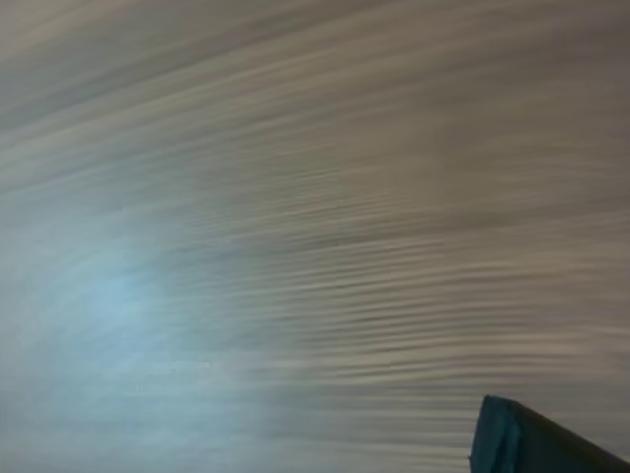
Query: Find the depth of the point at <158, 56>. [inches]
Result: around 10.5 inches
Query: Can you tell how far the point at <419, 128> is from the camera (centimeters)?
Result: around 21.4 centimeters
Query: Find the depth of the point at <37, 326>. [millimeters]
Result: around 253 millimeters
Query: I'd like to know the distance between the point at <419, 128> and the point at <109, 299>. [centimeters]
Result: around 15.4 centimeters
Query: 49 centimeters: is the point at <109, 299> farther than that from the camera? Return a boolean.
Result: false
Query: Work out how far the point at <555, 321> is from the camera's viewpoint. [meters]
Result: around 0.186 meters
